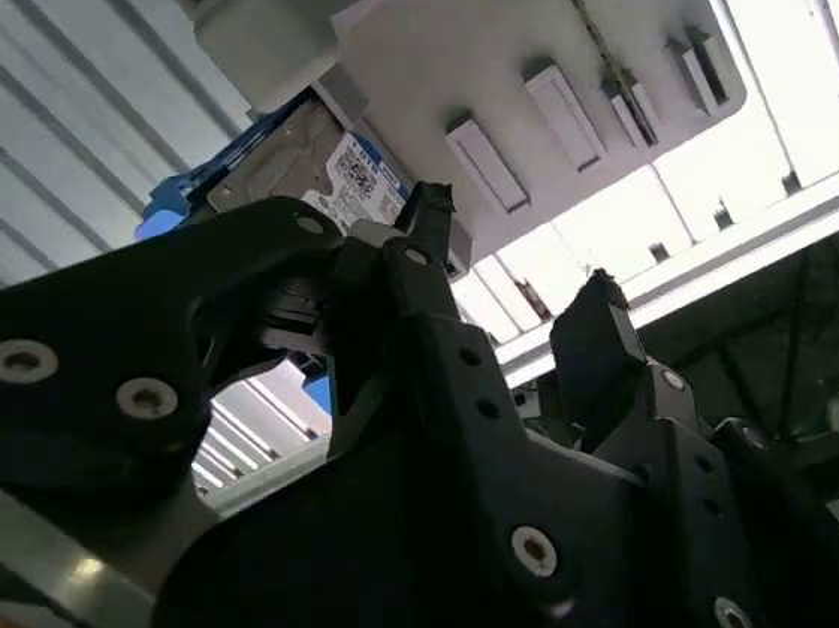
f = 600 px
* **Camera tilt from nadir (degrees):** 36 deg
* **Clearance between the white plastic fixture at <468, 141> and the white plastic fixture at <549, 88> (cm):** 2.9 cm
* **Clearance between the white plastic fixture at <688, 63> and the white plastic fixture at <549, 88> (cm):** 4.6 cm
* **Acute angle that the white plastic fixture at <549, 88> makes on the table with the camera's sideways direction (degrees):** 53 deg
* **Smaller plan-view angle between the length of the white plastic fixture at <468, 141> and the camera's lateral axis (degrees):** 52 deg
